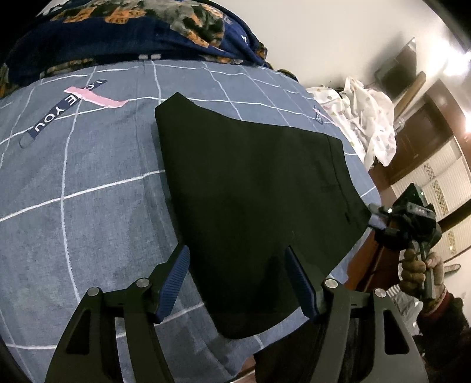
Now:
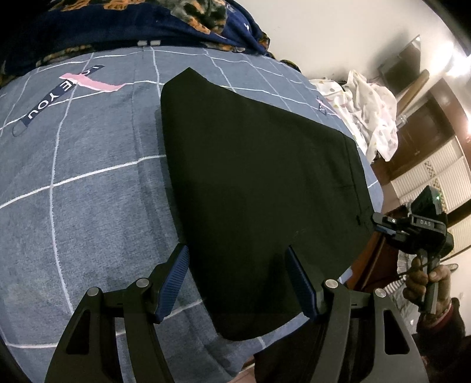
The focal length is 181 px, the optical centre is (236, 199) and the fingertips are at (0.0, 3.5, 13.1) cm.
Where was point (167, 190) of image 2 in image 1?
[168, 203]
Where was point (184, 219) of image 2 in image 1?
[183, 228]
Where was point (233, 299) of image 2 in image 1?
[231, 301]
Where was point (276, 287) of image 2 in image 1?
[274, 287]
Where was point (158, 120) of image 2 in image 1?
[157, 138]
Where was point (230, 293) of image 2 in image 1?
[229, 296]
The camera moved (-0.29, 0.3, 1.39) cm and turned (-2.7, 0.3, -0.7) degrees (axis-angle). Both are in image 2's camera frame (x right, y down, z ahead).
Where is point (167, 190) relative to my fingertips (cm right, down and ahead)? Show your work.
Match in image 1: (168, 203)
Lens distortion: small
With the camera's turn undone = (168, 203) rotated by (2.7, -0.3, 0.7) degrees = (167, 194)
Disparity in y = 194 − 190 = 4 px, too small to triangulate
Depth by eye ≈ 14.4 cm
Right of the camera ≈ -5.7 cm
Down from the camera ≈ -0.7 cm
Offset = (right, down, depth) − fingertips = (-5.7, -0.7, 14.4) − (0.0, 3.5, 13.1) = (-5.7, -4.2, 1.3) cm
Between the fingers? no
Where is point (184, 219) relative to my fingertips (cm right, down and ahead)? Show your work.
Match in image 1: (183, 228)
Lens distortion: small
With the camera's turn undone = (183, 228) rotated by (2.7, -0.3, 0.7) degrees = (182, 219)
Disparity in x = 182 − 184 = -2 px, too small to triangulate
Depth by eye ≈ 12.8 cm
Right of the camera = (x − centre x) × depth / focal length = (184 − 236) × 12.8 / 181 = -3.7 cm
Down from the camera = (y − centre y) × depth / focal length = (219 − 199) × 12.8 / 181 = 1.4 cm
Offset = (right, down, depth) − fingertips = (-3.7, 1.4, 12.8) − (0.0, 3.5, 13.1) = (-3.7, -2.1, -0.3) cm
Between the fingers? no
